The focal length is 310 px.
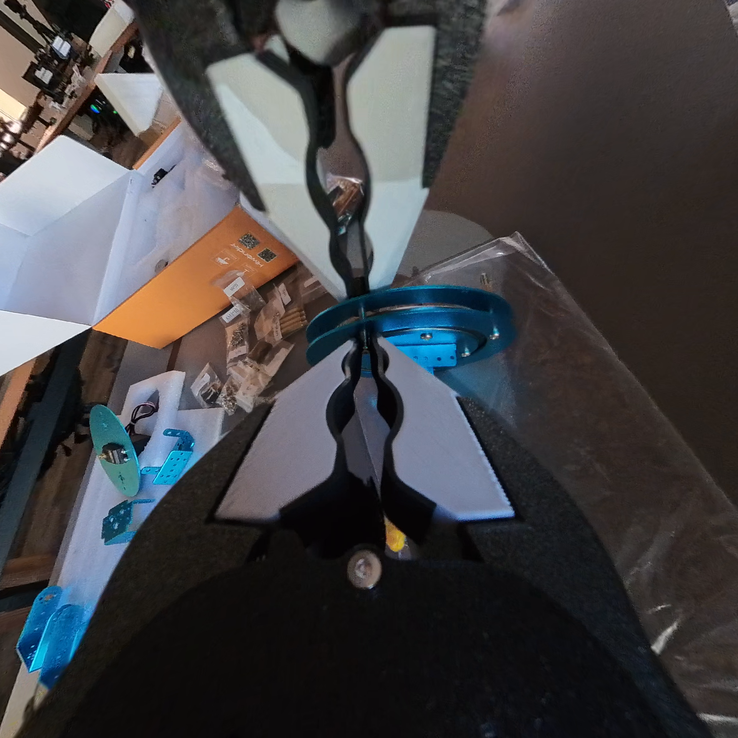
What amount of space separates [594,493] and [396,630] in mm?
177

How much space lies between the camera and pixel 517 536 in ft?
0.197

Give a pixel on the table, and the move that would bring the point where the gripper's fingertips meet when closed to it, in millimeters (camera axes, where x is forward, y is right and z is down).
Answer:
(619, 140), offset (68, 178, -148)

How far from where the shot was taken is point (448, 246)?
26.6 cm

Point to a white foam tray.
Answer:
(100, 519)

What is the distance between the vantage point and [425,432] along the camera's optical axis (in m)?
0.083

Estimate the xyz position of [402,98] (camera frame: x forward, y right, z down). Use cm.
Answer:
(9.3, 1.0, -8.1)

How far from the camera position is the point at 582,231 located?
21.4 centimetres

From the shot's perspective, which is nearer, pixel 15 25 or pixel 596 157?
pixel 596 157

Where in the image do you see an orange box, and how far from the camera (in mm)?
(180, 295), 376 mm

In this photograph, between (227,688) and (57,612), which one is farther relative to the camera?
(57,612)

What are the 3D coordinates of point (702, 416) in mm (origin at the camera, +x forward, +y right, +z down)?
(158, 170, 24)

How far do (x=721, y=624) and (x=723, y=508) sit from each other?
0.049 metres

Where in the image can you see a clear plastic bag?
(599,439)

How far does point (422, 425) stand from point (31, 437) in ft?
4.235

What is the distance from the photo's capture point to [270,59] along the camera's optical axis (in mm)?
91

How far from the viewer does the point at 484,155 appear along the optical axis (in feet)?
0.902

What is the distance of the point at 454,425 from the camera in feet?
0.281

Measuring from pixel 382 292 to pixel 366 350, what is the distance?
2.9 cm

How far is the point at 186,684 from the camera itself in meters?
0.040

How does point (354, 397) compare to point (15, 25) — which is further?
point (15, 25)

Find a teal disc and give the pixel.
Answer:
(113, 451)

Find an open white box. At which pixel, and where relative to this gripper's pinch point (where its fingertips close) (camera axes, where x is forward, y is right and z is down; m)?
[68, 223], offset (0.412, -0.549, -0.250)
